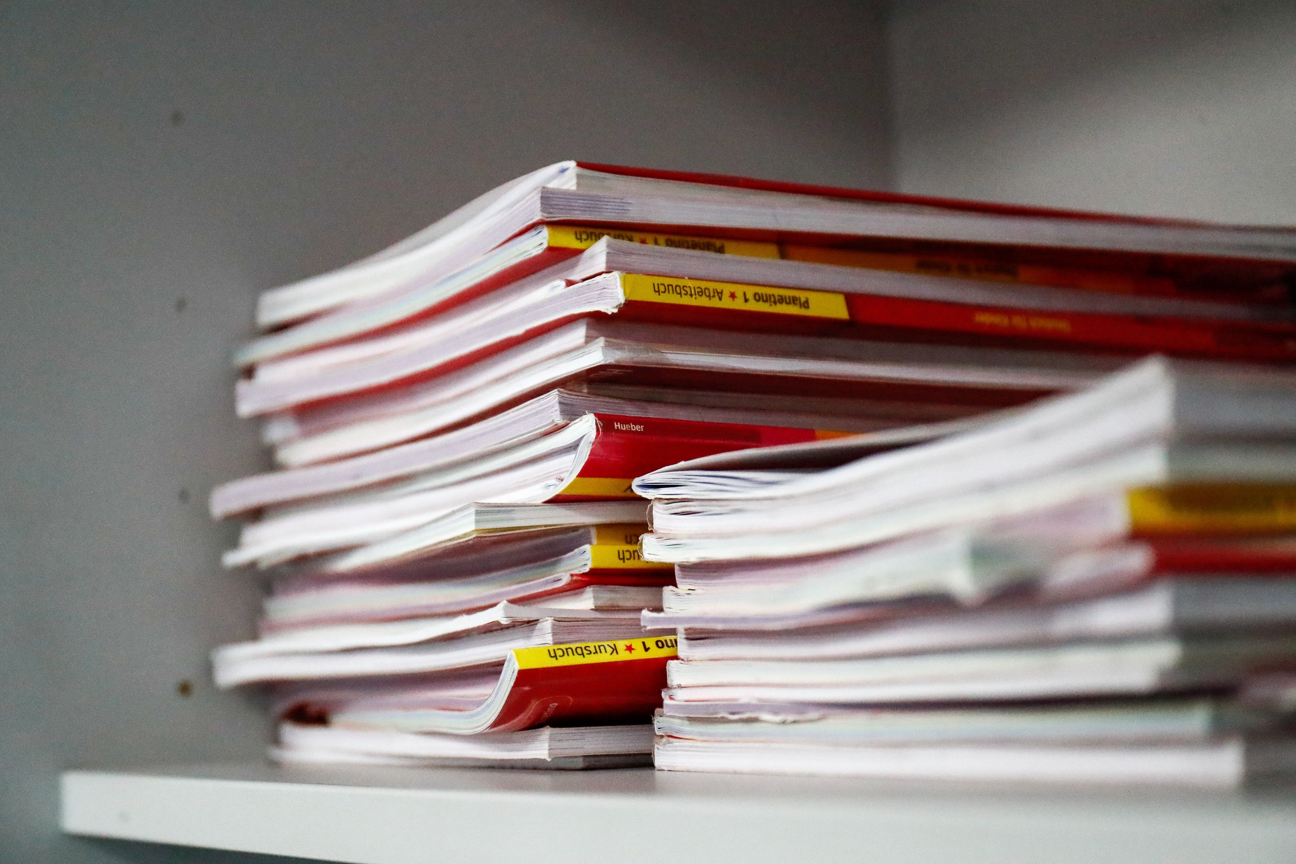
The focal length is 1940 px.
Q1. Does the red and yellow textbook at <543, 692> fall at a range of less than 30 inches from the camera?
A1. Yes.

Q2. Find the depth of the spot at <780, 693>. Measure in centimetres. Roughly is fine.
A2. Around 47 centimetres.

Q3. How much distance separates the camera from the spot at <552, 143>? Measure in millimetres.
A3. Around 771 millimetres.

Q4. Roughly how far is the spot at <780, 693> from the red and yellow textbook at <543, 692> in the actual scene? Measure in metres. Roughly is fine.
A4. Around 0.08 metres.

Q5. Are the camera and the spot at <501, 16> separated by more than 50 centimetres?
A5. Yes.

